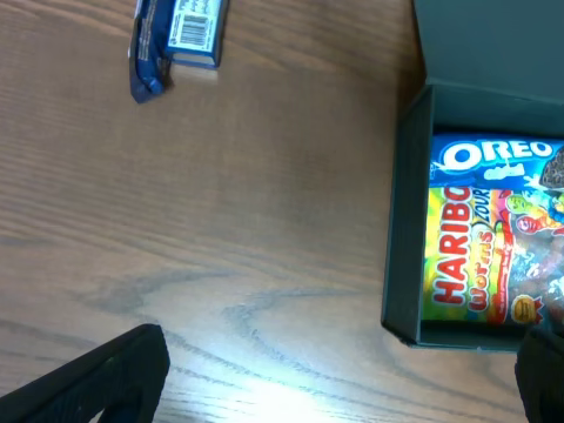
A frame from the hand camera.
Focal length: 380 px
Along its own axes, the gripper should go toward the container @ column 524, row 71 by 14 cm to the right and 4 cm up.
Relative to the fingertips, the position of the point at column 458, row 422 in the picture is lower.
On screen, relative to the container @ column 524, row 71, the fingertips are lower.
